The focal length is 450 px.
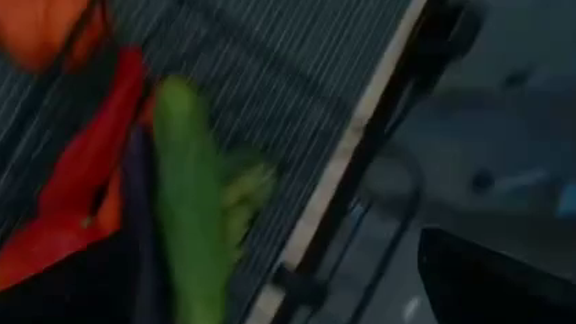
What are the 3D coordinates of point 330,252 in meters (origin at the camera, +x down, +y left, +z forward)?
(0.085, -0.038, 0.422)

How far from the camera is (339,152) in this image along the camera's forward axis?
1.361ft

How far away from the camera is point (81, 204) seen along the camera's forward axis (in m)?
0.285

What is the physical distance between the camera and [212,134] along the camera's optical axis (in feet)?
1.165

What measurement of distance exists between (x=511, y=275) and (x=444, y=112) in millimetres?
395

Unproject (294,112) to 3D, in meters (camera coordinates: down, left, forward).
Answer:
(-0.043, -0.004, 0.388)

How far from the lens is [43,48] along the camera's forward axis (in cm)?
24.5

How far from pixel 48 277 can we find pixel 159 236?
0.212 m

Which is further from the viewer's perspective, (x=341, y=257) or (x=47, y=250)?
(x=341, y=257)

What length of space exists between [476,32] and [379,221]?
0.189 m

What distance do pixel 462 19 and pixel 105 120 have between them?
304mm

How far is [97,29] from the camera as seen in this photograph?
0.262 metres

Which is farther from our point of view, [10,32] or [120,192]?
[120,192]

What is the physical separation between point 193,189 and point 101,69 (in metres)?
0.119

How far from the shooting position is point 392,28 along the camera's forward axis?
0.426 m

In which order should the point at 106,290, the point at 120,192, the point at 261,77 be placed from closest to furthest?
the point at 106,290 < the point at 120,192 < the point at 261,77

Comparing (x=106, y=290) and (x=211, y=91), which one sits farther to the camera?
(x=211, y=91)

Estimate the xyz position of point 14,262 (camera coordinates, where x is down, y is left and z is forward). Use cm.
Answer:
(6.1, 16.4, 25.1)

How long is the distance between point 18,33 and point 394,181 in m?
0.343

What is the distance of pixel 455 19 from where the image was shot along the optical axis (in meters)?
0.398

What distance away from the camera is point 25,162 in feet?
0.961

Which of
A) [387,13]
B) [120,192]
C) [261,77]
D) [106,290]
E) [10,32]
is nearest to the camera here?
[106,290]

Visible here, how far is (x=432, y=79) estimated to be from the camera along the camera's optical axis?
0.409 m
